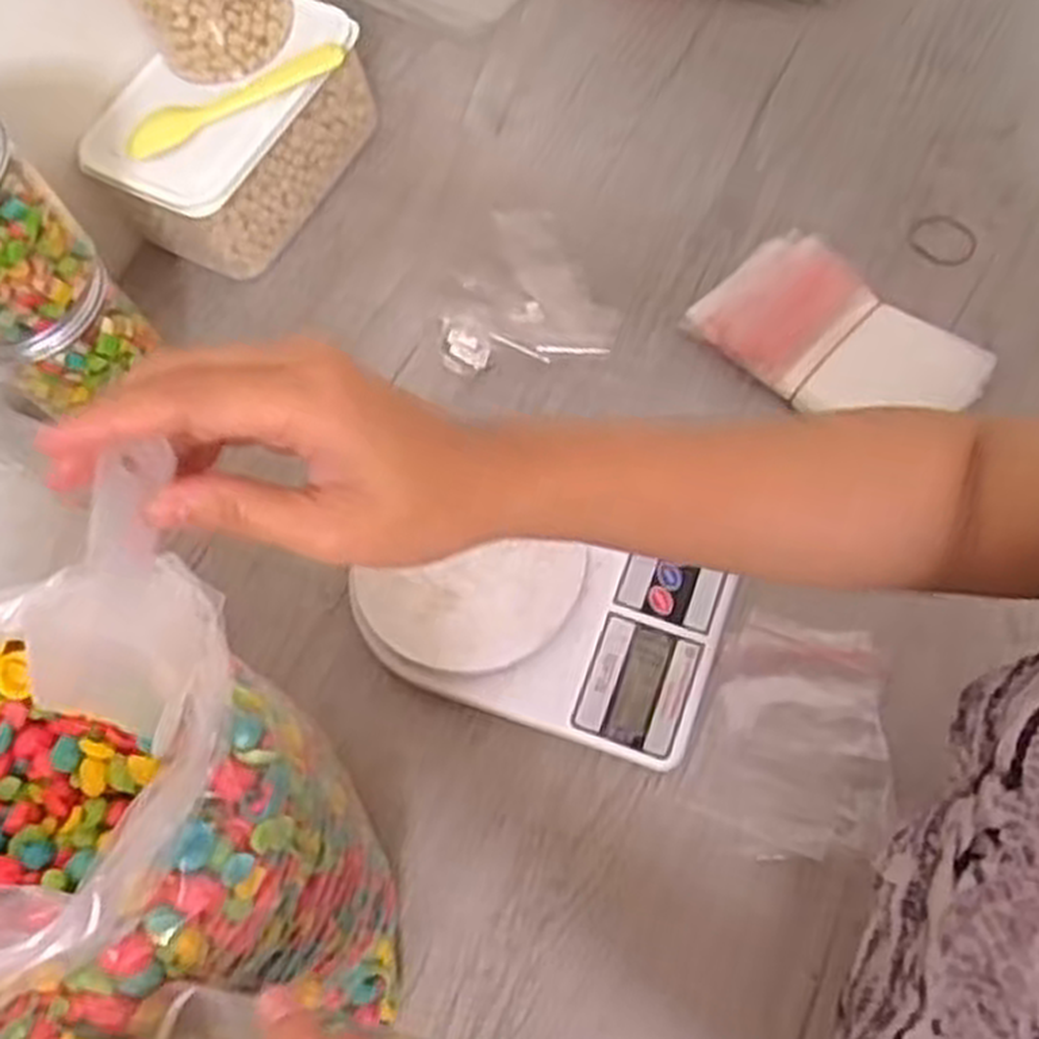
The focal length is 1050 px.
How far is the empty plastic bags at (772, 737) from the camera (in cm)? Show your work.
Edge pixels: (772, 617), (772, 860)
Physical size ≈ 13.2 cm
Size in pixels = 860 - 617 = 243 px
Depth = focal length · physical size / size in pixels = 1050 · 13.2 / 243 = 57.0 cm
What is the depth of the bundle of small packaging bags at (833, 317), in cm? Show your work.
Edge pixels: (741, 265), (961, 410)
Physical size ≈ 16.3 cm
Size in pixels = √((961 - 741)² + (410 - 265)²) = 263 px
Depth = focal length · physical size / size in pixels = 1050 · 16.3 / 263 = 65.1 cm
